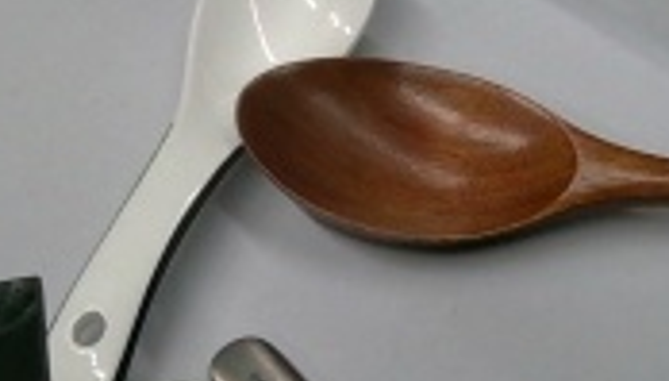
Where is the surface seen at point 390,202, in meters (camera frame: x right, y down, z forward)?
(0.010, 0.002, 0.155)

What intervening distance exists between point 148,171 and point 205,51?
3.7 centimetres

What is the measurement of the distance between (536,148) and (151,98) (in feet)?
0.300

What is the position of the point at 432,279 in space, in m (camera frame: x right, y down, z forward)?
(0.018, 0.016, 0.153)

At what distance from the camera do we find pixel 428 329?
0.146 m

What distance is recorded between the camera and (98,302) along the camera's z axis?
14.4cm

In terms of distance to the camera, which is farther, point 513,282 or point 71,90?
point 71,90

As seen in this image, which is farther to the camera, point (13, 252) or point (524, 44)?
point (524, 44)

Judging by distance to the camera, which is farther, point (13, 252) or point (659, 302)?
point (13, 252)

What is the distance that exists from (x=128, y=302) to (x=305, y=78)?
5.6cm

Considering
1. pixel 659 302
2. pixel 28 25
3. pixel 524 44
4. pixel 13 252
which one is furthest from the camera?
pixel 28 25

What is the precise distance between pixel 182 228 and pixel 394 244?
0.040m

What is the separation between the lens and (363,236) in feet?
0.533

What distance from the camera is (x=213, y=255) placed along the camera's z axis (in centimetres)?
16.4

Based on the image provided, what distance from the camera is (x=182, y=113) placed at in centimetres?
17.6

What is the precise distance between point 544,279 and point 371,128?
0.043 meters

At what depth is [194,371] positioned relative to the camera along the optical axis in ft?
0.481

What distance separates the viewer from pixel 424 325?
0.483 feet

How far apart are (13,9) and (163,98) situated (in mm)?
64

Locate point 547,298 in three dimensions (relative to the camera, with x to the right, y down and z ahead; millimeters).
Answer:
(38, 19, 148)

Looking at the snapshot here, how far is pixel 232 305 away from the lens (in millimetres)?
155

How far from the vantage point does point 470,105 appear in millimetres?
164

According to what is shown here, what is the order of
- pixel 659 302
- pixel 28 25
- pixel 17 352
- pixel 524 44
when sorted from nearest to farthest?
pixel 17 352
pixel 659 302
pixel 524 44
pixel 28 25
